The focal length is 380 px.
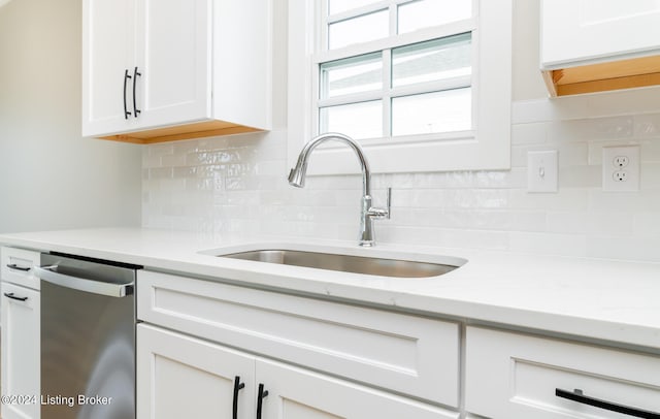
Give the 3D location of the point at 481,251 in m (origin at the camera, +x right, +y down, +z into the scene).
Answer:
(0.48, 0.13, 1.21)

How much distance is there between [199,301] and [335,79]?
42.1 inches

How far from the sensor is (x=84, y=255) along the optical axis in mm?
1270

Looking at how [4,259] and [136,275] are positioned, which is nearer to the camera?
[136,275]

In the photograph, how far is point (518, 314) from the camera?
57 centimetres

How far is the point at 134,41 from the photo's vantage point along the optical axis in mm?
1646

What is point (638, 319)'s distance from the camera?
52 cm

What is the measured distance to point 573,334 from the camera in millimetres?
546

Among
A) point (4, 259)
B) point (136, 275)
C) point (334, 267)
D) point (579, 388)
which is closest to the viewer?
point (579, 388)

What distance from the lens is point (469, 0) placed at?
1.33 m

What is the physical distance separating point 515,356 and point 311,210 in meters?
1.06

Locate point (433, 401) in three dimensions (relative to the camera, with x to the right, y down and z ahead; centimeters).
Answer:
(18, 33, 66)

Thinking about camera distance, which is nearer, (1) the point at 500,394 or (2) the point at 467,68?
(1) the point at 500,394

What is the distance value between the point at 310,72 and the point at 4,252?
4.95 feet

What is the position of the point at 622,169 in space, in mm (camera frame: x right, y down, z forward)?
(786, -107, 1025)

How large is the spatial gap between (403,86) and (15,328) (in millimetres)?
1833

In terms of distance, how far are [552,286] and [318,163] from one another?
1000 mm

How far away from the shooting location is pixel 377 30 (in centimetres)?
153

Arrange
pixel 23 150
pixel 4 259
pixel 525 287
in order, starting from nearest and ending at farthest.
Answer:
pixel 525 287
pixel 4 259
pixel 23 150

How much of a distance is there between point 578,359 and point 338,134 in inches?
37.2

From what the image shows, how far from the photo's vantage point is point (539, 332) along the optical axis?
577 millimetres

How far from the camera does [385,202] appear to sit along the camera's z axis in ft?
4.57

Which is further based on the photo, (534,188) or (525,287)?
(534,188)
